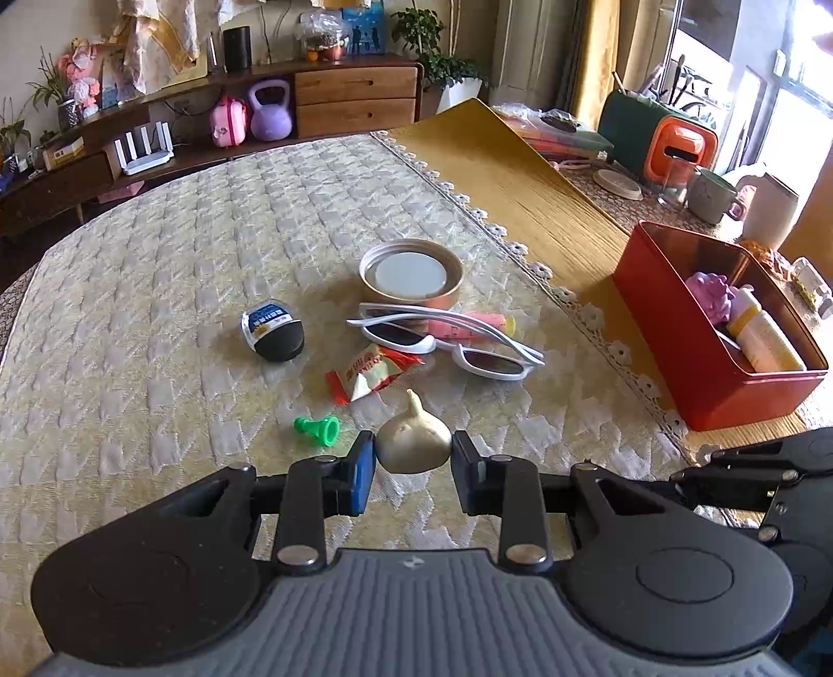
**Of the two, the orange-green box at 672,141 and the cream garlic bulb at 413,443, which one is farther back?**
The orange-green box

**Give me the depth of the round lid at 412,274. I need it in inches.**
11.5 in

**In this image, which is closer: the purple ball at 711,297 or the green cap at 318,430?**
The green cap

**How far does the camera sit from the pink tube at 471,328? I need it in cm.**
25.1 cm

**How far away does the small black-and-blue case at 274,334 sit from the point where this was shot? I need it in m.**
0.250 m

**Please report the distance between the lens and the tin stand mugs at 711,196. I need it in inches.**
18.1 in

